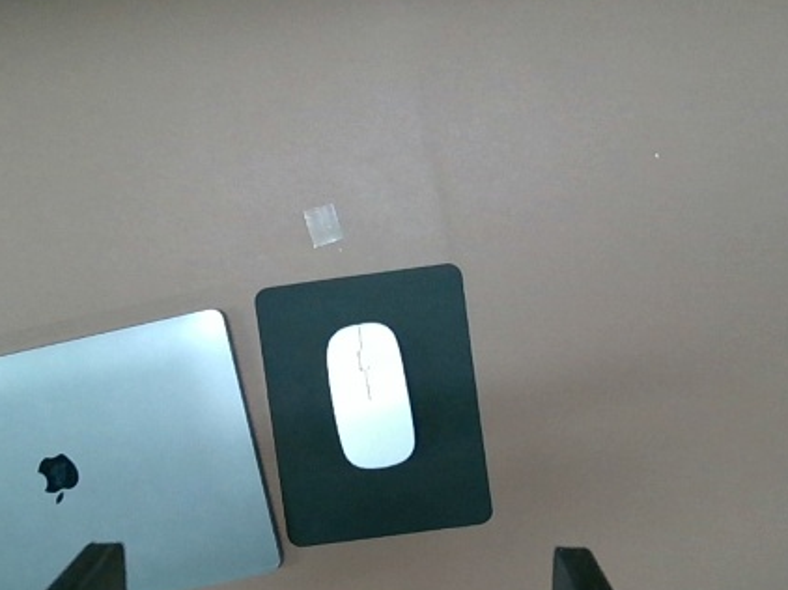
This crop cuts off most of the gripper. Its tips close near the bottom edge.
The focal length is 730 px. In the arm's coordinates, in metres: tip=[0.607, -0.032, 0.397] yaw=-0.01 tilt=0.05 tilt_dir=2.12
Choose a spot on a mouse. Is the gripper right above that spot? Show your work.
Mouse: pixel (366, 374)
Going straight down, the gripper lands at: (387, 345)
Offset right in the image ≈ -0.016 m
Offset up in the image ≈ -0.020 m
Image right, in the arm's axes = (cos(yaw), sin(yaw)) = (cos(-0.01), sin(-0.01)) = (1.000, -0.010)
Image up, in the arm's axes = (-sin(yaw), cos(yaw)) = (0.010, 1.000)
Move = offset right · image right + offset up · image up = -0.016 · (1.000, -0.010) + (-0.020) · (0.010, 1.000) = (-0.016, -0.020) m
Goal = tip + move = (0.607, -0.032) + (-0.016, -0.020) = (0.591, -0.052) m
Distance to move = √((-0.016)² + (-0.020)²) = 0.026 m
Lined up (within 0.02 m)? 0.026 ≥ 0.02, so no
